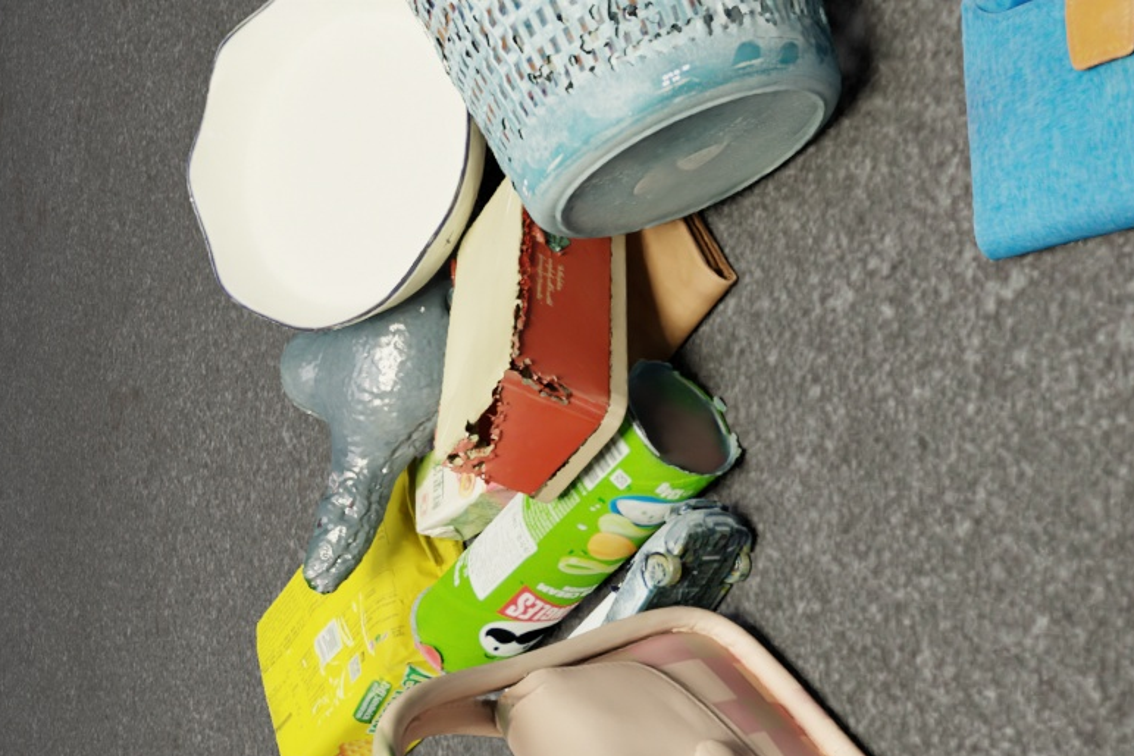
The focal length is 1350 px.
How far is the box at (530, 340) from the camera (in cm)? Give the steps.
Opposite edges: (511, 185), (478, 478)
Actual size across the line of sight ≈ 14.9 cm
Size in pixels = √((511 − 478)² + (478 − 185)²) = 295 px
Distance = focal length × actual size ÷ size in pixels = 1350 × 14.9 ÷ 295 = 68.2 cm
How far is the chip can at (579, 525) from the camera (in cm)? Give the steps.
Opposite edges: (704, 389), (440, 671)
Actual size across the line of sight ≈ 21.1 cm
Size in pixels = √((704 − 440)² + (671 − 389)²) = 386 px
Distance = focal length × actual size ÷ size in pixels = 1350 × 21.1 ÷ 386 = 73.8 cm
